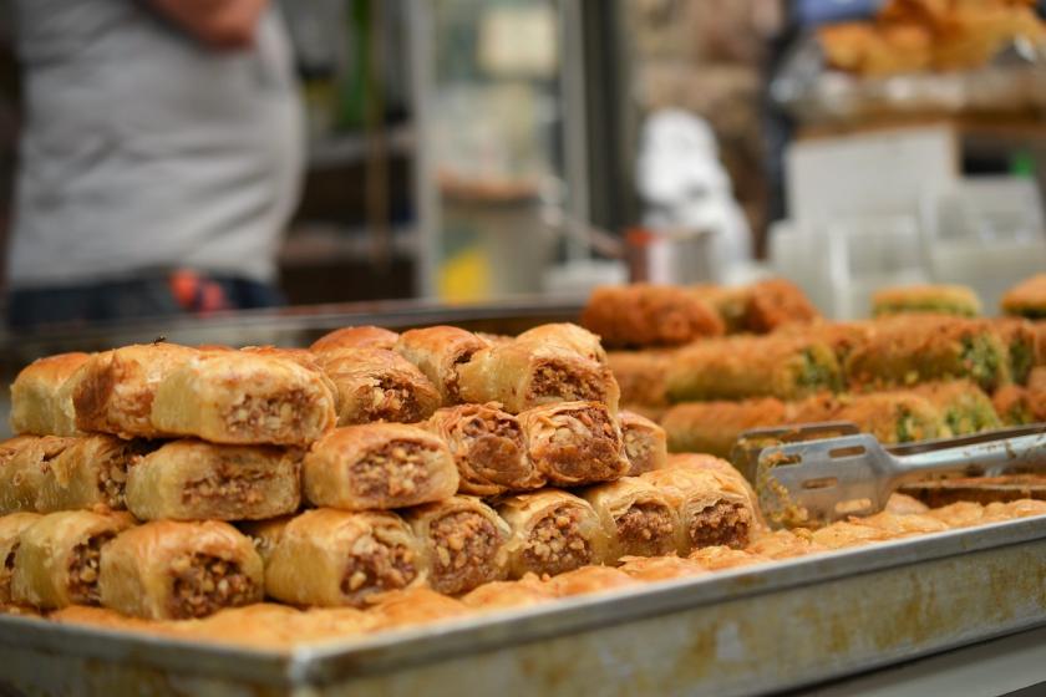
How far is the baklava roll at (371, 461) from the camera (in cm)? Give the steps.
Opposite edges: (302, 472), (457, 466)
True size ≈ 5.0 cm
Size in pixels = √((457 − 302)² + (472 − 466)²) = 155 px
Focal length ≈ 3270 px
Depth = focal length × true size ÷ size in pixels = 3270 × 5.0 ÷ 155 = 105.5 cm
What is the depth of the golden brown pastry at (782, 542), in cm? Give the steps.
Opposite edges: (744, 550), (811, 539)
True size ≈ 2.3 cm
Size in pixels = √((811 − 744)² + (550 − 539)²) = 68 px
Depth = focal length × true size ÷ size in pixels = 3270 × 2.3 ÷ 68 = 110.6 cm
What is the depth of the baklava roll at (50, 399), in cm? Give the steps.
Opposite edges: (57, 354), (58, 435)
True size ≈ 2.9 cm
Size in pixels = √((58 − 57)² + (435 − 354)²) = 81 px
Depth = focal length × true size ÷ size in pixels = 3270 × 2.9 ÷ 81 = 117.1 cm
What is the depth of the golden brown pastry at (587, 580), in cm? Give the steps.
Opposite edges: (551, 588), (627, 573)
True size ≈ 2.5 cm
Size in pixels = √((627 − 551)² + (588 − 573)²) = 77 px
Depth = focal length × true size ÷ size in pixels = 3270 × 2.5 ÷ 77 = 106.2 cm
